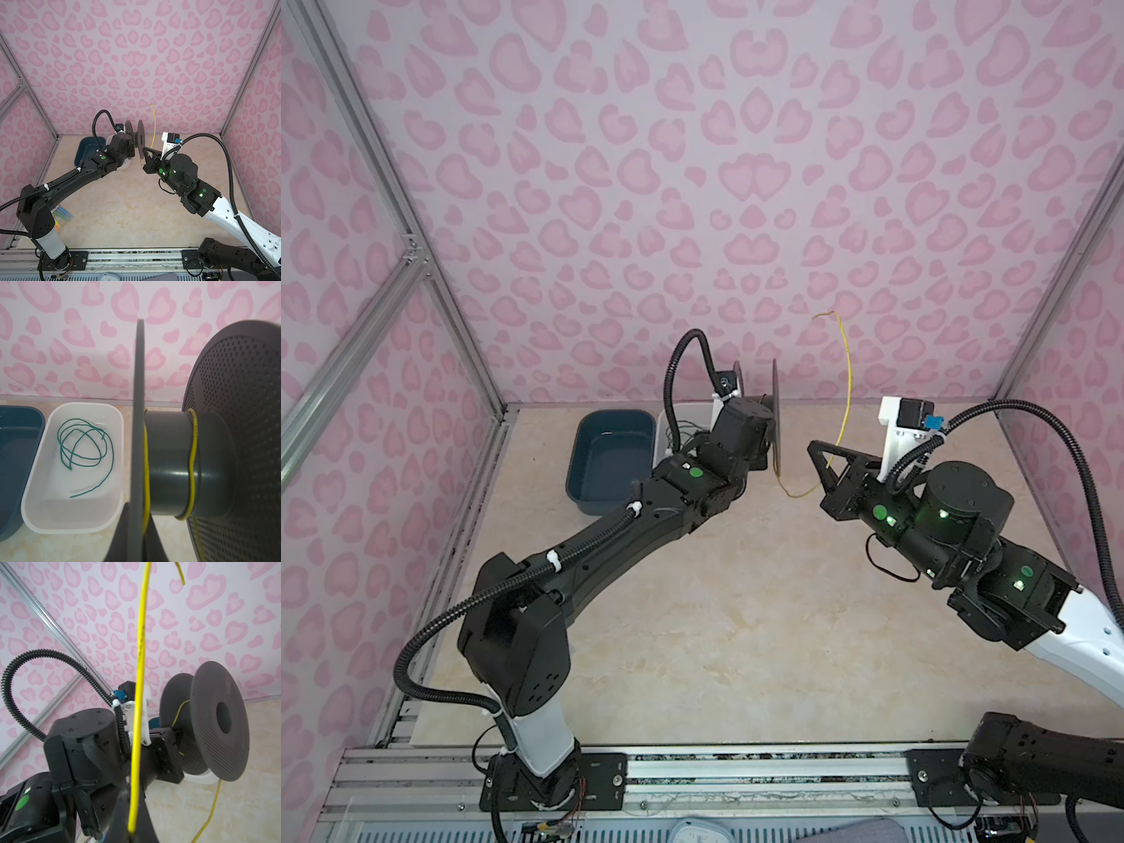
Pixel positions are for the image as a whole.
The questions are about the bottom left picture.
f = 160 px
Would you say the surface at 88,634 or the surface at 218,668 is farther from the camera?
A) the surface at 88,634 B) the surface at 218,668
A)
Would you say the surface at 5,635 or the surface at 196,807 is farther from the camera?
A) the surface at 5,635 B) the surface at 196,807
A)
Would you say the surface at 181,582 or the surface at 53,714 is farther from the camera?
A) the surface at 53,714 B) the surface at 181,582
A)
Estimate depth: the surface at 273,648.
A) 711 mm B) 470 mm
B)
